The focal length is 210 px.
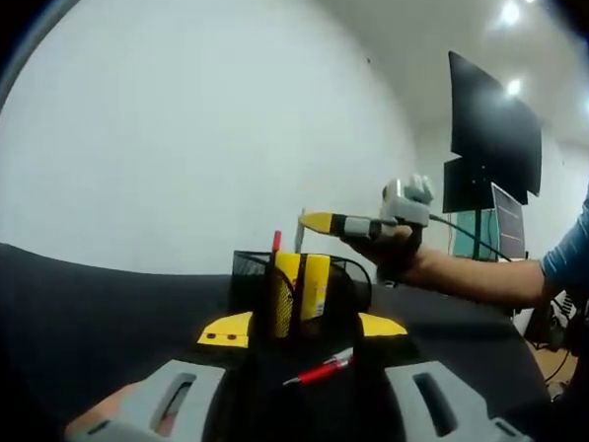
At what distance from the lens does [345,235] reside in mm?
257

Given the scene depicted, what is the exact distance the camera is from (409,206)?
0.785 ft

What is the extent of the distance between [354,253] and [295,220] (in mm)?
473

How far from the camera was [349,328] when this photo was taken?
0.920 feet

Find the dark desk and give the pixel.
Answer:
[91,311]

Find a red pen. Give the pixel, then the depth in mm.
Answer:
(320, 368), 160 mm

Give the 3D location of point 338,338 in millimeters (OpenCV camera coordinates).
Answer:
(58, 157, 242)

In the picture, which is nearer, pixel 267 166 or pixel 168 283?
pixel 168 283

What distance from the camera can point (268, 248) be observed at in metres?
0.650

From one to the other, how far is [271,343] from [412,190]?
0.858ft

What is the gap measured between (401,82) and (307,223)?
2027 millimetres

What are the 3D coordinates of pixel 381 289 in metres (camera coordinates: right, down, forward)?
(0.257, 0.204, 0.560)

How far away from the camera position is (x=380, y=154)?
1.220 m

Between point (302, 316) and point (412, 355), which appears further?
point (302, 316)

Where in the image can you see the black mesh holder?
(296, 294)

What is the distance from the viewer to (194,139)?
455mm

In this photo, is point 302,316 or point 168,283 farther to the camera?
point 168,283

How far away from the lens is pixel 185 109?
0.423 metres

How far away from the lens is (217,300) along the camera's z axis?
1.090ft

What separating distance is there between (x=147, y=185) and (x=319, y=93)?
2.496ft
